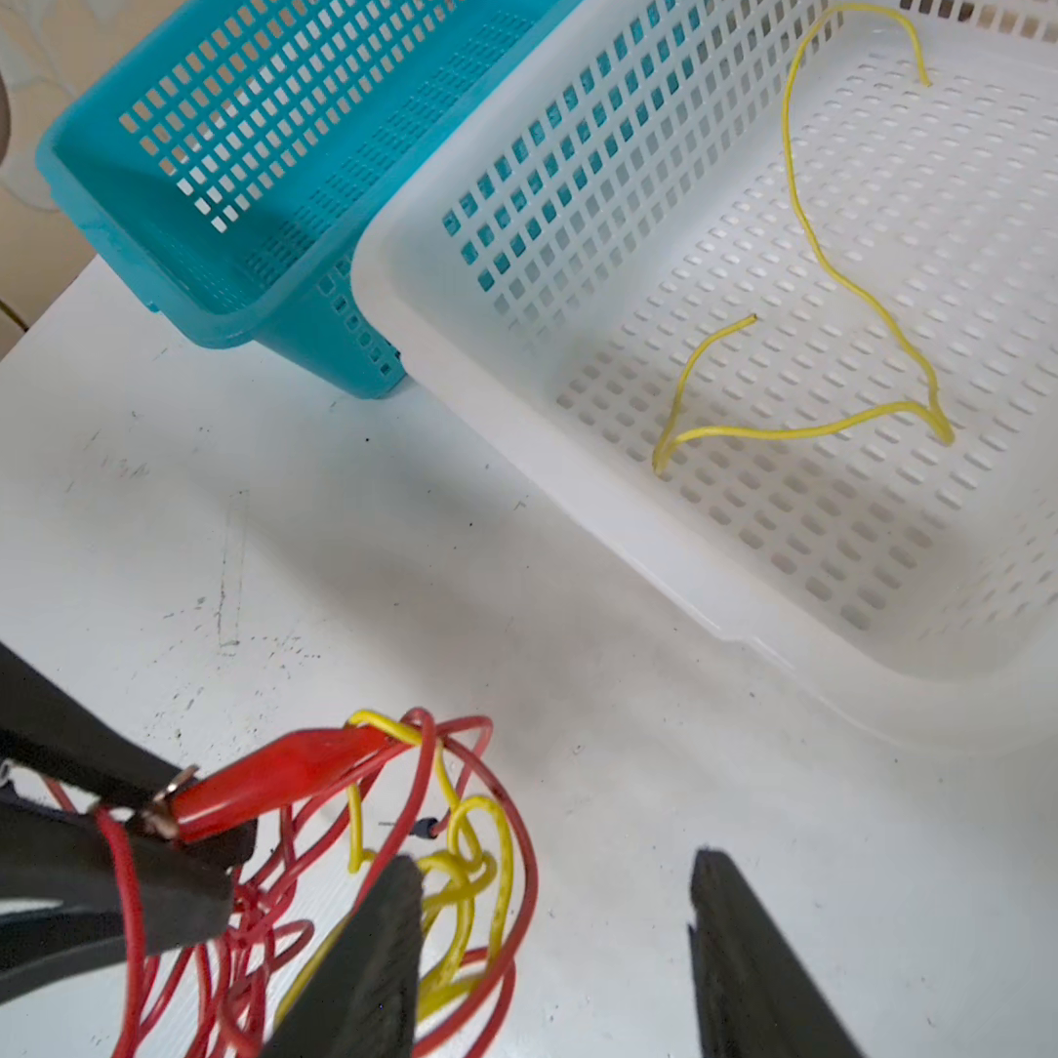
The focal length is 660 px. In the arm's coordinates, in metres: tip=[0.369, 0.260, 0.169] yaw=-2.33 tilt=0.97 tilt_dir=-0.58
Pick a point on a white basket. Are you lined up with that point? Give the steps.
White basket: pixel (536, 202)
Where the gripper would land if it went straight down: (663, 886)
Offset right in the image ≈ -0.026 m
Offset up in the image ≈ 0.247 m
Image right, in the arm's axes = (cos(yaw), sin(yaw)) = (cos(-2.33), sin(-2.33)) = (-0.688, -0.725)
Image up, in the arm's axes = (-sin(yaw), cos(yaw)) = (0.725, -0.688)
Move = offset right × image right + offset up × image up = -0.026 × (-0.688, -0.725) + 0.247 × (0.725, -0.688) = (0.197, -0.151) m
Target = tip + move = (0.369, 0.260) + (0.197, -0.151) = (0.566, 0.109) m
Distance to move = √(0.197² + (-0.151)²) = 0.248 m
Lined up (within 0.02 m)? 0.248 ≥ 0.02, so no
